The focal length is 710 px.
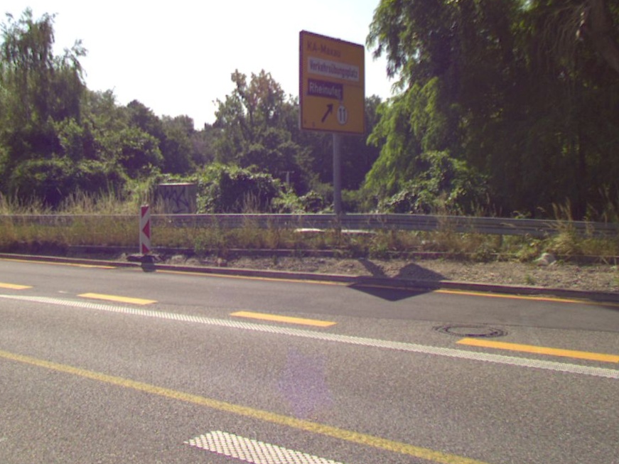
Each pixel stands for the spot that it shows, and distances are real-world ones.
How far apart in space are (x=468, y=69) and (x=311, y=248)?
28.8ft

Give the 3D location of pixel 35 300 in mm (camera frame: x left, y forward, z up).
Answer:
(4102, 10241, -1014)

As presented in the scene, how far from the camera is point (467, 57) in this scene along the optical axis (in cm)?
2045

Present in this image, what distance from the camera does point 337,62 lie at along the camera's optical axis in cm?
1454

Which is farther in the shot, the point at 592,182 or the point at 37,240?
the point at 592,182

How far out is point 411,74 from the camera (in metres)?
24.3

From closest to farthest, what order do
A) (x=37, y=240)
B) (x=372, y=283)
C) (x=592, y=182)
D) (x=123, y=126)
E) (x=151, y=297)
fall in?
(x=151, y=297), (x=372, y=283), (x=37, y=240), (x=592, y=182), (x=123, y=126)

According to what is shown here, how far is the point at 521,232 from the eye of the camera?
1379cm

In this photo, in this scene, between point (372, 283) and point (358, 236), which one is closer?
point (372, 283)

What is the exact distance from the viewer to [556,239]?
13328mm

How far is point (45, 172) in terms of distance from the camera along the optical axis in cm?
2555

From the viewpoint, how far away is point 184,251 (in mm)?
15537

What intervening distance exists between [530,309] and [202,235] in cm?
822

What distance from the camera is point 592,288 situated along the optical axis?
11287 mm

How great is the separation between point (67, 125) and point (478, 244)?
20356 mm

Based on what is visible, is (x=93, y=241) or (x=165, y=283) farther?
(x=93, y=241)

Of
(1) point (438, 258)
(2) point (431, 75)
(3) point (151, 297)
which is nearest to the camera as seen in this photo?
(3) point (151, 297)

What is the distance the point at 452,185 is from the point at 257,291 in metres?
8.44

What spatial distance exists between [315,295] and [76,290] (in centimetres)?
391

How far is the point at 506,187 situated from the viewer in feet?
65.3

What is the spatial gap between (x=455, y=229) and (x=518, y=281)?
2328 mm

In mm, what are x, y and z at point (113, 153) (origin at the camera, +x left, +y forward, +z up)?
(8225, 28829, 3186)

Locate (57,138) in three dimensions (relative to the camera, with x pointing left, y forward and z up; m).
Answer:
(10.40, 28.08, 3.75)
